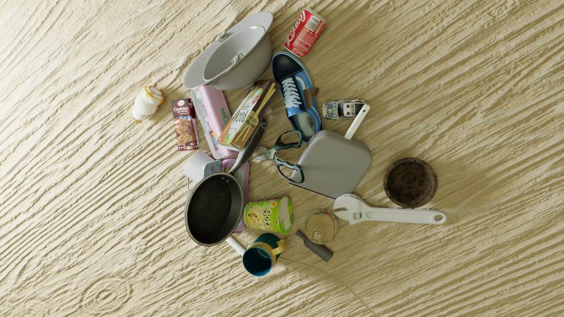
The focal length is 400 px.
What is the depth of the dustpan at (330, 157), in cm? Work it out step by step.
Edges: (364, 104), (319, 193)
Actual size parallel to the image plane ≈ 24.1 cm
Size in pixels = √((364 − 319)² + (193 − 104)²) = 100 px
Depth = focal length × actual size / size in pixels = 400 × 24.1 / 100 = 96.4 cm
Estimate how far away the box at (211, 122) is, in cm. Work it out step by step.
Edges: (203, 85), (229, 157)
Actual size parallel to the image plane ≈ 20.3 cm
Size in pixels = √((229 − 203)² + (157 − 85)²) = 77 px
Depth = focal length × actual size / size in pixels = 400 × 20.3 / 77 = 105.5 cm
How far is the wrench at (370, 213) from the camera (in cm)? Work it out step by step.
Edges: (334, 200), (444, 222)
Actual size parallel to the image plane ≈ 28.0 cm
Size in pixels = √((444 − 334)² + (222 − 200)²) = 112 px
Depth = focal length × actual size / size in pixels = 400 × 28.0 / 112 = 100.0 cm
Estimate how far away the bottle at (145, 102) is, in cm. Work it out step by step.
Edges: (157, 88), (133, 121)
Actual size parallel to the image plane ≈ 11.2 cm
Size in pixels = √((157 − 133)² + (121 − 88)²) = 41 px
Depth = focal length × actual size / size in pixels = 400 × 11.2 / 41 = 109.3 cm
